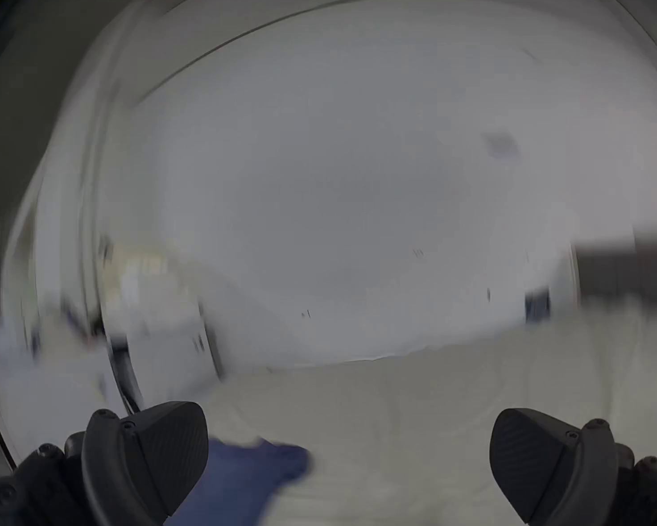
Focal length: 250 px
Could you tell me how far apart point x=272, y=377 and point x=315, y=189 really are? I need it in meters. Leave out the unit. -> 0.968
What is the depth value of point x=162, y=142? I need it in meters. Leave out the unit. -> 1.613
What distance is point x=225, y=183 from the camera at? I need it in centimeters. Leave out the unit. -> 146.2
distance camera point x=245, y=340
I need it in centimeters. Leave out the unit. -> 139.0
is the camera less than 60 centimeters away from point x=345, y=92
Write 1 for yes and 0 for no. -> 0
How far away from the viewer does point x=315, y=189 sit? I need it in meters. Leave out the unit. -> 1.346
